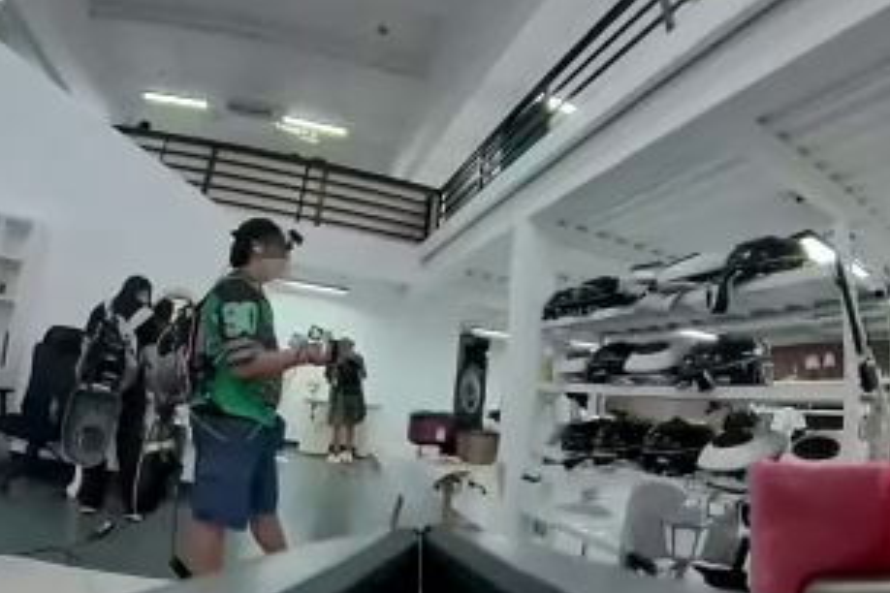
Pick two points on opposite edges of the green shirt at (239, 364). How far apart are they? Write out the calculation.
Real size ≈ 52.9 cm
Endpoints: (235, 415), (246, 278)
Apparent size = sqrt((246 - 235)^2 + (415 - 278)^2) = 137 px
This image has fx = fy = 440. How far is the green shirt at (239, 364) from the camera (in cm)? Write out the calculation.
Depth = focal length * real size / apparent size = 440 * 52.9 / 137 = 169.9 cm
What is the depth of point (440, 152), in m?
6.61
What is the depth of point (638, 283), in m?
2.16
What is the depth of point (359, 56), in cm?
600.0
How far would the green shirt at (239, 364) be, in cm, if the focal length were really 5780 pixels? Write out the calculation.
Depth = focal length * real size / apparent size = 5780 * 52.9 / 137 = 2231.8 cm
